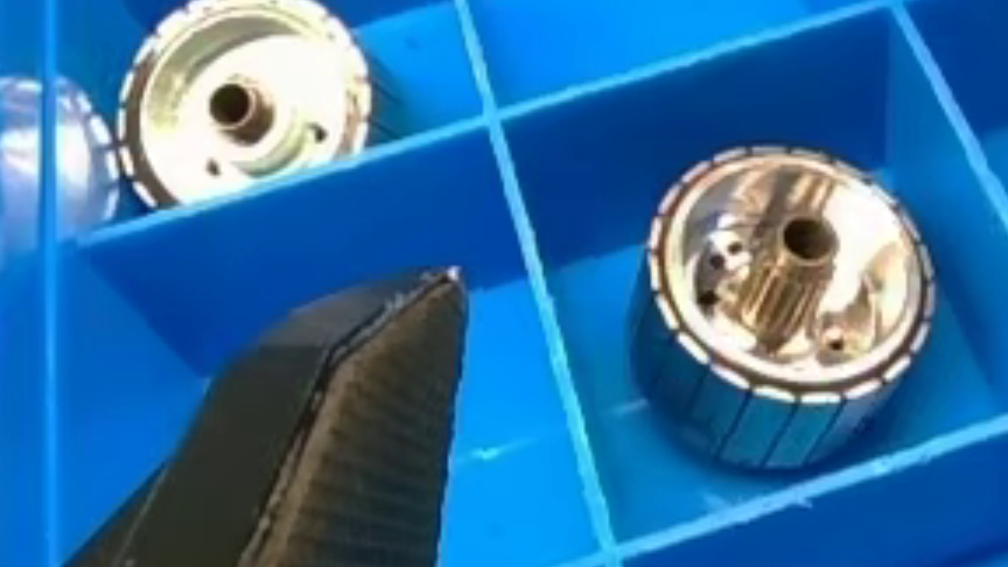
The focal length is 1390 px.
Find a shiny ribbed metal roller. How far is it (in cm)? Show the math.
Pixel: (782, 316)
Edge pixels: (664, 411), (885, 191)
Apparent size = sqrt((885 - 664)^2 + (411 - 191)^2) = 312 px
Actual size ≈ 4.0 cm
Distance = focal length * actual size / apparent size = 1390 * 4.0 / 312 = 17.8 cm
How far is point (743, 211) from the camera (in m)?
0.176
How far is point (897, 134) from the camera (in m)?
0.191
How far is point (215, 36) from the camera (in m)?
0.186
